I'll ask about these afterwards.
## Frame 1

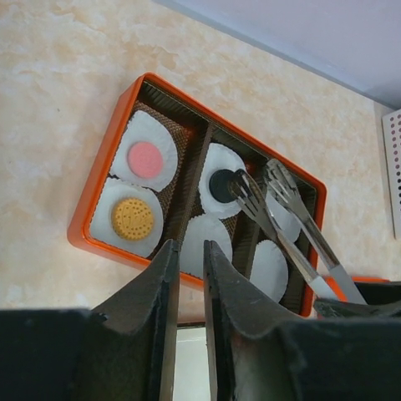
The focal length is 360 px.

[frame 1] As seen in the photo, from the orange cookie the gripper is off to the right.
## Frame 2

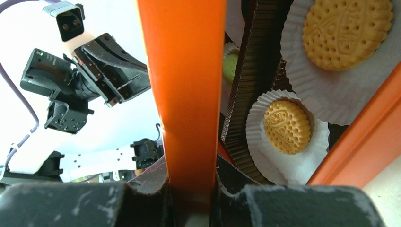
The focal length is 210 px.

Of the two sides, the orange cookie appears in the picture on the right.
